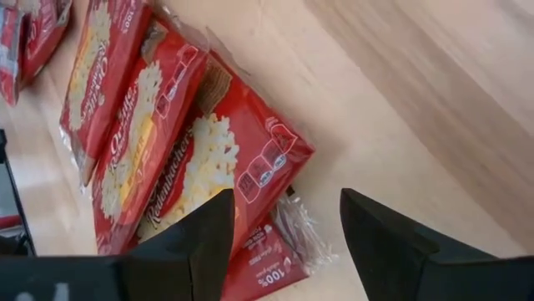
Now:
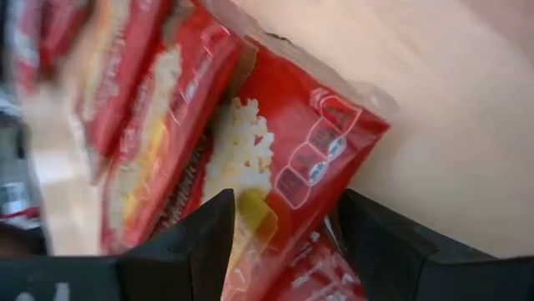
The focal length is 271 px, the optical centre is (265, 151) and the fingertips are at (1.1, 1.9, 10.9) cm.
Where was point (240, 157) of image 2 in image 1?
[213, 161]
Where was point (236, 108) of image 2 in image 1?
[213, 122]
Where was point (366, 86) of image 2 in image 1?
[300, 121]
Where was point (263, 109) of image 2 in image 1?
[232, 125]
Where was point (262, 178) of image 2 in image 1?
[228, 178]
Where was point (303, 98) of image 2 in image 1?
[261, 122]
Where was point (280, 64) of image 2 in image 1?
[247, 92]
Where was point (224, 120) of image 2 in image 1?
[203, 129]
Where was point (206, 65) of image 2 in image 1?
[182, 74]
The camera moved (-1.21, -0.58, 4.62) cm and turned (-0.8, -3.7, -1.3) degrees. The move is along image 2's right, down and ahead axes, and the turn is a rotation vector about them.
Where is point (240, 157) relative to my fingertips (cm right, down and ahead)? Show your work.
Same point in image 1: (213, 161)
Lens distortion: small
Corrected for the turn = (213, 161) rotated by (0.8, 3.7, 1.3) degrees = (231, 156)
Parallax in x = 231 - 240 = -9 px, too small to triangulate
Depth ≈ 11.6 cm
Right of the camera = (x - centre x) × depth / focal length = (240 - 265) × 11.6 / 271 = -1.1 cm
Down from the camera = (y - centre y) × depth / focal length = (157 - 151) × 11.6 / 271 = 0.3 cm
From the fingertips = (right, down, depth) - fingertips = (-1.1, 0.3, 11.6) - (1.1, 1.9, 10.9) = (-2.2, -1.6, 0.7) cm
Between the fingers? maybe
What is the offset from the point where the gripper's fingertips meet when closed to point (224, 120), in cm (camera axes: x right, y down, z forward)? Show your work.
Same point in image 1: (203, 129)
Lens distortion: small
Corrected for the turn = (203, 129) rotated by (0.8, 3.7, 1.3) degrees = (222, 124)
Parallax in y = 124 - 120 = 4 px, too small to triangulate
Depth ≈ 12.5 cm
Right of the camera = (x - centre x) × depth / focal length = (224 - 265) × 12.5 / 271 = -1.9 cm
Down from the camera = (y - centre y) × depth / focal length = (120 - 151) × 12.5 / 271 = -1.4 cm
From the fingertips = (right, down, depth) - fingertips = (-1.9, -1.4, 12.5) - (1.1, 1.9, 10.9) = (-3.0, -3.3, 1.6) cm
Between the fingers? no
